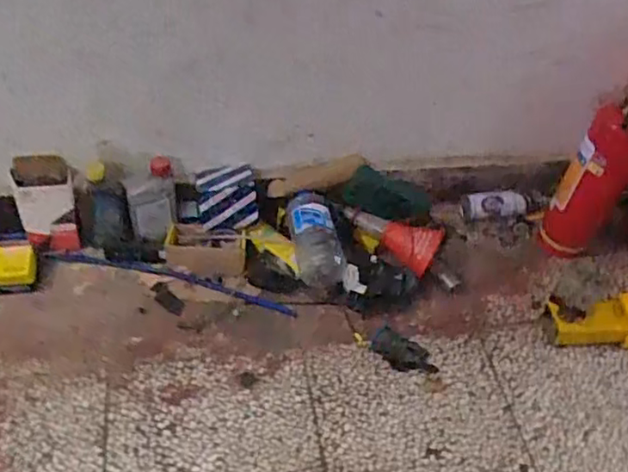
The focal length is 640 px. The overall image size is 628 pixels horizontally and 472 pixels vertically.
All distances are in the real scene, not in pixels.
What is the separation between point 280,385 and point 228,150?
0.492 m

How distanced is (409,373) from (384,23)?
2.148 ft

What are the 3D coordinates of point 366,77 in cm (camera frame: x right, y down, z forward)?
(10.0, -30.0, 120.8)

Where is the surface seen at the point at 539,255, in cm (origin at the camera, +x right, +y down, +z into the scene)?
(51.6, 4.4, 146.5)

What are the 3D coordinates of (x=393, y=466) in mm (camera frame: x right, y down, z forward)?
(140, 406, 1130)

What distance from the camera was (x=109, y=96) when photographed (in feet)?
4.062

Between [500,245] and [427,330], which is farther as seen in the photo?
[500,245]

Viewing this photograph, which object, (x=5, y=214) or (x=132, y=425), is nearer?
(x=132, y=425)

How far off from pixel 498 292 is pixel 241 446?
2.076ft

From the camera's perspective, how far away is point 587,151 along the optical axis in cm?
131.5

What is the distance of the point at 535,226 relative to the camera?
149.5cm

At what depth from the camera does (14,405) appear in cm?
117.2

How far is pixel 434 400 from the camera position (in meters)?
1.220

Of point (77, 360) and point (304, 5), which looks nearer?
point (304, 5)

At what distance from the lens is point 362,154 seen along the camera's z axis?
1.393 metres

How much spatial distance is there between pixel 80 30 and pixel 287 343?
714 millimetres

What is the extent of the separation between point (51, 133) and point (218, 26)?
446mm

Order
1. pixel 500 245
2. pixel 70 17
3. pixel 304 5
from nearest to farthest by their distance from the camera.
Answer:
1. pixel 304 5
2. pixel 70 17
3. pixel 500 245

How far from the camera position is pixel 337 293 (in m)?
1.322

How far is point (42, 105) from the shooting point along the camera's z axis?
4.091 ft

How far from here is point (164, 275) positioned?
136.1cm

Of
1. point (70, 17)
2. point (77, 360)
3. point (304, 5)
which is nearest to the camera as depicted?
point (304, 5)

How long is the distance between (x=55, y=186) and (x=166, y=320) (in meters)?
0.363
